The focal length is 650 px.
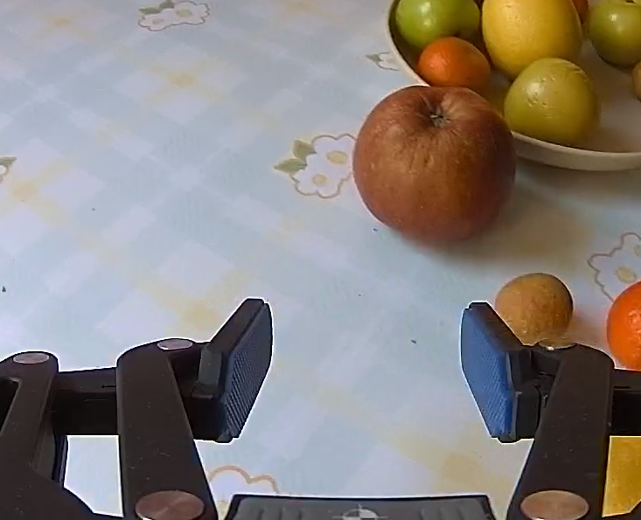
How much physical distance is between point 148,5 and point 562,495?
394mm

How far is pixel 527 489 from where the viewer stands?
2.63 inches

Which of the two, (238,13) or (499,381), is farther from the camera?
(238,13)

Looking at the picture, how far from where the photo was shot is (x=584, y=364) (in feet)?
0.310

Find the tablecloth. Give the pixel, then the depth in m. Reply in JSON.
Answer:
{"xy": [69, 129], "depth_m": 0.303}

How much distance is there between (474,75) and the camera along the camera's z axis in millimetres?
307

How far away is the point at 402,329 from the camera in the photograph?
0.803 feet

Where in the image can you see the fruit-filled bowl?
[637, 147]

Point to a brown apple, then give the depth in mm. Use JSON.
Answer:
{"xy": [434, 164], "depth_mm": 236}

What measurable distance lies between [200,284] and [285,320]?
0.036 m

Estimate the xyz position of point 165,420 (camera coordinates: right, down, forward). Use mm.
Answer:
(-20, 21, 83)

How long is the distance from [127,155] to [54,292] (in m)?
0.083

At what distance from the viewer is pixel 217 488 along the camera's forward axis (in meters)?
0.200

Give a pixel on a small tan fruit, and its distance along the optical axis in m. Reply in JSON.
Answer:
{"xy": [534, 308], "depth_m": 0.225}

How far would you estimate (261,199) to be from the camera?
0.282 metres

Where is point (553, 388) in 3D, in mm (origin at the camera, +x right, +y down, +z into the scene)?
(33, 19, 89)

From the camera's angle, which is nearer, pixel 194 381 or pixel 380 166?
pixel 194 381

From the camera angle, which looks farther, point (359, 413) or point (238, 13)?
point (238, 13)

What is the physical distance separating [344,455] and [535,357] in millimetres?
116

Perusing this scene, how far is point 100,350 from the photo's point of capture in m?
0.229

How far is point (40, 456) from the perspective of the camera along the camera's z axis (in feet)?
0.250
